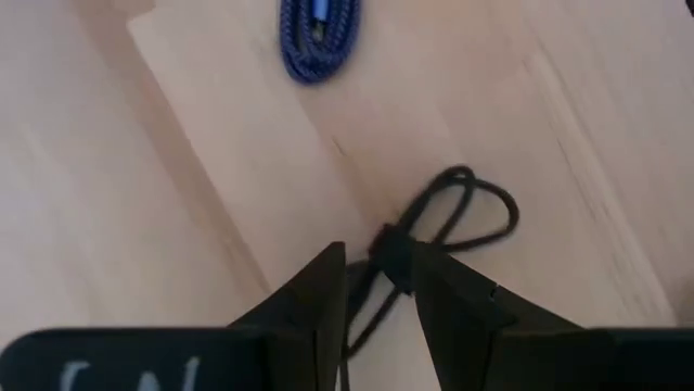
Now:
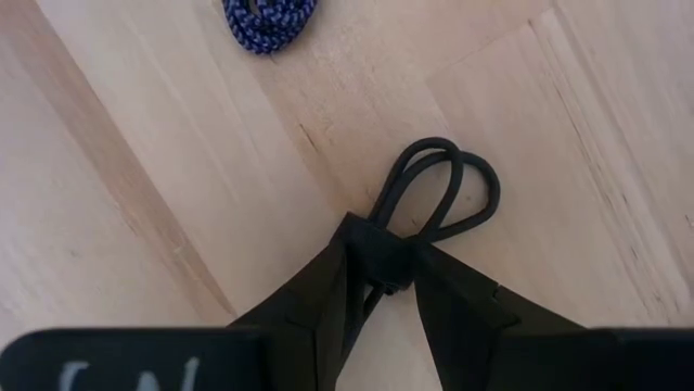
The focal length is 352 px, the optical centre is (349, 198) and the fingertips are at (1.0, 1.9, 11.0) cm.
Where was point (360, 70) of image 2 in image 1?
[386, 99]
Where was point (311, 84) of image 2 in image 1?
[346, 109]
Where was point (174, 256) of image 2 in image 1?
[224, 245]
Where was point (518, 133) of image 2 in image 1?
[515, 159]
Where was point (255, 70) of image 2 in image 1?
[300, 96]
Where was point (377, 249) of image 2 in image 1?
[395, 252]
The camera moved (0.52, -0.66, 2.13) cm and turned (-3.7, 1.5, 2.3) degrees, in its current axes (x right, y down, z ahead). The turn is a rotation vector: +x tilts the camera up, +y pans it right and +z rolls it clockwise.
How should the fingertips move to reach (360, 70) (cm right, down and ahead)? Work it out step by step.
Match in image 1: (386, 99)
Lens distortion: small
Without the rotation = (386, 99) rotated by (3.7, -1.5, -2.3) degrees = (373, 73)
Shift in x = 373 − 360 = 13 px
Pixels from centre = 373 − 349 = 24 px
Depth = (focal length × move right − pixels from centre × move ahead) / shift = (352 × 0.52 − 24 × 2.13) / 13 = (183.04 − 51.12) / 13 = 131.92 / 13 = 10.1 cm
Right of the camera = (x − centre x) × depth / focal length = (360 − 349) × 10.1 / 352 = 0.3 cm
Down from the camera = (y − centre y) × depth / focal length = (70 − 198) × 10.1 / 352 = -3.7 cm
From the fingertips = (right, down, depth) − fingertips = (0.3, -3.7, 10.1) − (1.0, 1.9, 11.0) = (-0.7, -5.6, -0.9) cm
Between the fingers? no
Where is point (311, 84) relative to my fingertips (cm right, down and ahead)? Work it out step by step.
Match in image 1: (346, 109)
Lens distortion: small
Without the rotation = (346, 109) rotated by (3.7, -1.5, -2.3) degrees = (333, 85)
Shift in x = 333 − 311 = 22 px
Pixels from centre = 333 − 349 = -16 px
Depth = (focal length × move right − pixels from centre × move ahead) / shift = (352 × 0.52 − (-16) × 2.13) / 22 = (183.04 − (-34.08)) / 22 = 217.12 / 22 = 9.9 cm
Right of the camera = (x − centre x) × depth / focal length = (311 − 349) × 9.9 / 352 = -1.1 cm
Down from the camera = (y − centre y) × depth / focal length = (84 − 198) × 9.9 / 352 = -3.2 cm
From the fingertips = (right, down, depth) − fingertips = (-1.1, -3.2, 9.9) − (1.0, 1.9, 11.0) = (-2.1, -5.1, -1.1) cm
Between the fingers? no
